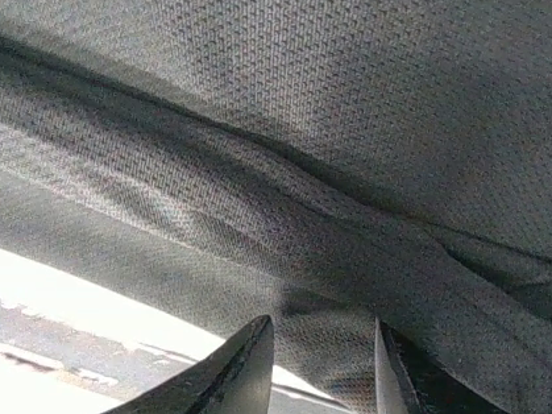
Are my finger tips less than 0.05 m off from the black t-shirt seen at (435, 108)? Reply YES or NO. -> NO.
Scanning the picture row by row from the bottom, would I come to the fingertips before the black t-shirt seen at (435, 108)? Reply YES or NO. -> YES.
